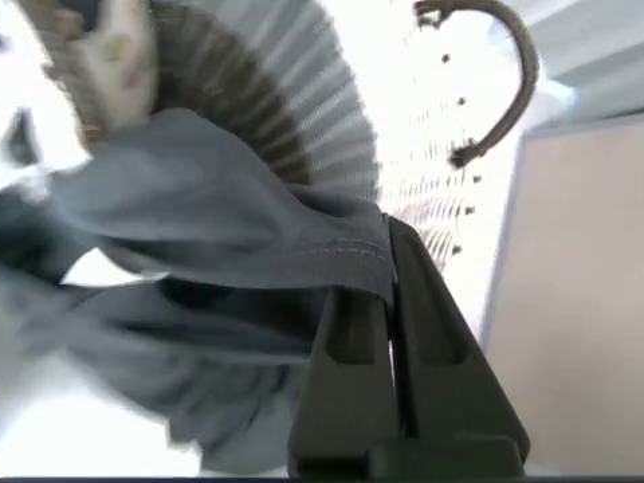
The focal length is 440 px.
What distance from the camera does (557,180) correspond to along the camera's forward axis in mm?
999

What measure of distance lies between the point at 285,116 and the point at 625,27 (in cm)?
80.6

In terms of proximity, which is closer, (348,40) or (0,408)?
(348,40)

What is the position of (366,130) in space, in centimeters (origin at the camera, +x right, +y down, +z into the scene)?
(5.2, -12.7, 49.6)

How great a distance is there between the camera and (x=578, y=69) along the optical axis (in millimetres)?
1036

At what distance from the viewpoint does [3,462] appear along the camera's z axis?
1.889 ft

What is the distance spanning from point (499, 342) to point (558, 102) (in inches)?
27.12

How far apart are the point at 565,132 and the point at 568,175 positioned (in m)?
0.14

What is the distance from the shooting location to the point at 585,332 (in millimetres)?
828

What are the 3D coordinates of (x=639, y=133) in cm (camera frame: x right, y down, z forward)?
(68.5, -23.3, 89.7)

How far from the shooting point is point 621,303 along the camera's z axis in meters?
0.79

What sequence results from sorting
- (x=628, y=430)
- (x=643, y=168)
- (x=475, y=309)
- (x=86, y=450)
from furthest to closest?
1. (x=475, y=309)
2. (x=643, y=168)
3. (x=628, y=430)
4. (x=86, y=450)

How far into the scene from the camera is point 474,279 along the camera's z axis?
105.8 centimetres

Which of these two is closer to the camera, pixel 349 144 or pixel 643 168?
pixel 349 144

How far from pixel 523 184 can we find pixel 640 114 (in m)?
0.28

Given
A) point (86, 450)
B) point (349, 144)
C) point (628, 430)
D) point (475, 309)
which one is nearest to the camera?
point (349, 144)

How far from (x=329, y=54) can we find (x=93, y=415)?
58.4 cm

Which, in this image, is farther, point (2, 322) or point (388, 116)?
point (2, 322)

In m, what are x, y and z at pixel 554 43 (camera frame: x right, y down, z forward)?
(0.549, -0.467, 0.991)

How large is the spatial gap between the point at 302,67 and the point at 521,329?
74.0 cm

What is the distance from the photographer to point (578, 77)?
1.06 m

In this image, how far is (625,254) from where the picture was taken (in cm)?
82.0

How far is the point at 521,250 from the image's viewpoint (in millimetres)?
1008
